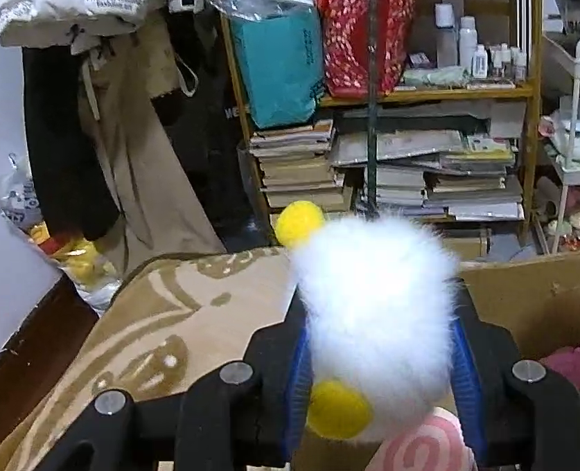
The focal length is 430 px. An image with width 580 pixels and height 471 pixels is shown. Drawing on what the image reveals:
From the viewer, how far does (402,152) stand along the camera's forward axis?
0.955 metres

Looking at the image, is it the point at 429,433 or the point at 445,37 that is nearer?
the point at 429,433

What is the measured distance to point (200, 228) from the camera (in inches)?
41.93

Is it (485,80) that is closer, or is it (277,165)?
(485,80)

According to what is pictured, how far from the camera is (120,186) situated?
3.213 ft

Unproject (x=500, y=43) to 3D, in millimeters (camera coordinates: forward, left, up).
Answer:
(922, -530, 494)

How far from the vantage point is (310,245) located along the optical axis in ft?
0.359

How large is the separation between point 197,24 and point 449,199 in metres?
0.788

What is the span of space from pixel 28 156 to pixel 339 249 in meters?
0.997

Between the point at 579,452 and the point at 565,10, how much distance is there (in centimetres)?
96.1

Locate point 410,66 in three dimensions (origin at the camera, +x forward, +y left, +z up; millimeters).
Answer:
(927, -278, 399)

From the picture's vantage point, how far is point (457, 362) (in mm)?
92

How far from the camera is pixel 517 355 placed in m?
0.081

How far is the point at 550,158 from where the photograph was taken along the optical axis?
2.563 ft

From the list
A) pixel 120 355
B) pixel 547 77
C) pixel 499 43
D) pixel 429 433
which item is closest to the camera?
pixel 429 433

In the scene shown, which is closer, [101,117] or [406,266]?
[406,266]

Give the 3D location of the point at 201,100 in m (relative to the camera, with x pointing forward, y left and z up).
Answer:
(1.044, 0.237, 0.334)

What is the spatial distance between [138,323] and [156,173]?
0.603 metres

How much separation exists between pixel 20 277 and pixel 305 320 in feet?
3.878

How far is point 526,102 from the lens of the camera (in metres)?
0.832

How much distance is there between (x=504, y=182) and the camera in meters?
0.948

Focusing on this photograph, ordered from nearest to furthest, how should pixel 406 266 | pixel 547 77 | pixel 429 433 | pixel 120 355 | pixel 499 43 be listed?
pixel 406 266
pixel 429 433
pixel 120 355
pixel 547 77
pixel 499 43

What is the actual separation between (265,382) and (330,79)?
883 mm
